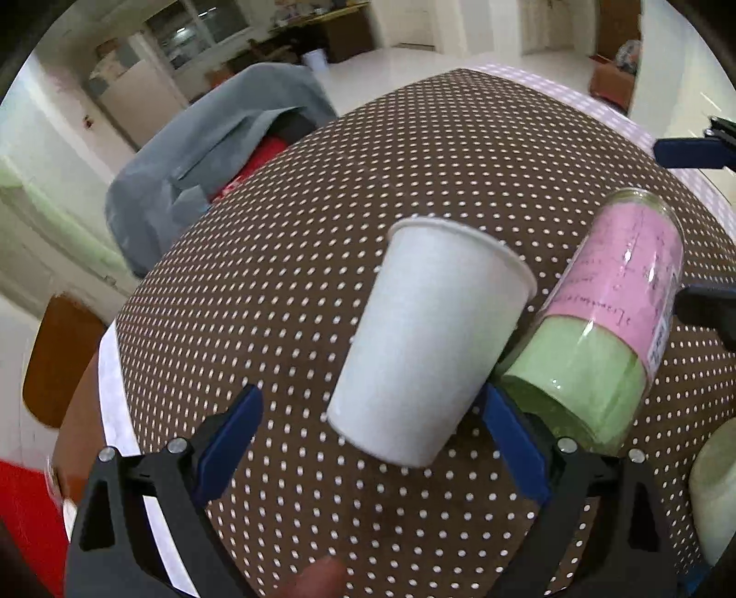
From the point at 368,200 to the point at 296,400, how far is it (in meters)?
0.152

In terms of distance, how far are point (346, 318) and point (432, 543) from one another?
0.140m

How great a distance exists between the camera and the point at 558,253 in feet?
0.496

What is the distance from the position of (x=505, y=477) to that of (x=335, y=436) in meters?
0.094

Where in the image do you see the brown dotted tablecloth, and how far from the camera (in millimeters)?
(285, 257), 204 millimeters

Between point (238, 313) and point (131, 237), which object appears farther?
point (131, 237)

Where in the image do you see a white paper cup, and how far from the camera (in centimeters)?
[427,331], 9.8 centimeters

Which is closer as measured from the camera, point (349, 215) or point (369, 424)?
point (369, 424)

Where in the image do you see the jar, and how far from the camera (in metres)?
[603,331], 0.075 metres

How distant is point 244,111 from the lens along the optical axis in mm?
385

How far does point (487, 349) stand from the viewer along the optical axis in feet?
0.329

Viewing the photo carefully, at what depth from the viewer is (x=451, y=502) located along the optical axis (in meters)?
0.113

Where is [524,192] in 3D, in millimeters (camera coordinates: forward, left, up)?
(176, -115, 86)

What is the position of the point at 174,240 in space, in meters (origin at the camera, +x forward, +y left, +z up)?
(0.401, 0.343, 0.119)

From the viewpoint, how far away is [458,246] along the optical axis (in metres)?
0.096

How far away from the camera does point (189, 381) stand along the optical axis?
0.596ft

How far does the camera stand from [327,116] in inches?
17.83

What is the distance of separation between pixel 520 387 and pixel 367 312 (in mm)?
70

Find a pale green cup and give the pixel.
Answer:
[717,482]

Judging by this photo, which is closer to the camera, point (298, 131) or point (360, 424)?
point (360, 424)

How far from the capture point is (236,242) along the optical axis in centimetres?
22.9
